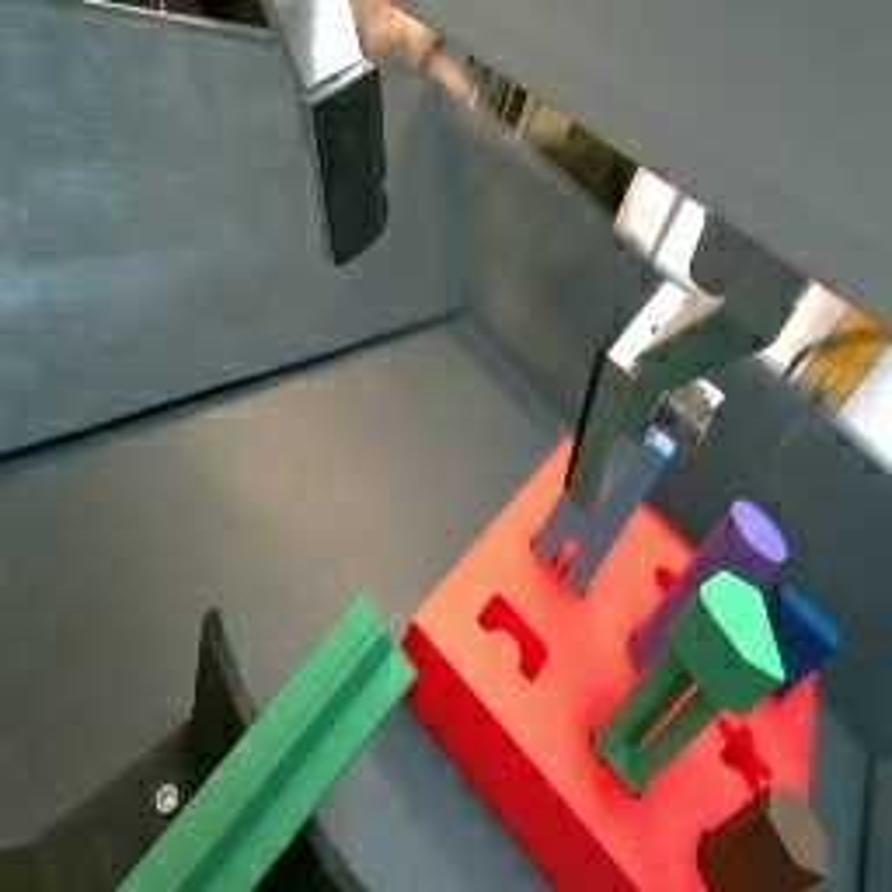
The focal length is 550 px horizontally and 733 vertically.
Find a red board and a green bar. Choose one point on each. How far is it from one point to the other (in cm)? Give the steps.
Red board: pixel (489, 681), depth ≈ 29.8 cm
Green bar: pixel (297, 750), depth ≈ 20.2 cm
Offset in the image plane ≈ 8.2 cm
Depth offset = 29.8 - 20.2 = 9.6 cm
Distance = √(offset in the image plane² + depth offset²) = √(8.2² + 9.6²) = 12.6 cm
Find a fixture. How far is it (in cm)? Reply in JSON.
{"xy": [573, 635], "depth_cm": 34.0}
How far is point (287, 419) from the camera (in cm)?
42.7
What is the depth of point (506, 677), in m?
0.304
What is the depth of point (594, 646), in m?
0.341
